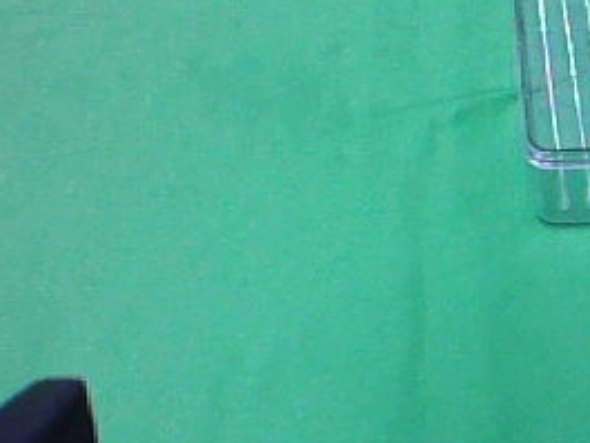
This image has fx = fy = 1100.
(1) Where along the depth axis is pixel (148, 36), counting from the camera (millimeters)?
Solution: 535
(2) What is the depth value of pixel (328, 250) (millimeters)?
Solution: 442
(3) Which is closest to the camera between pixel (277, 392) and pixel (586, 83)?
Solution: pixel (277, 392)
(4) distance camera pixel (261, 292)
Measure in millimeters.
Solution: 434
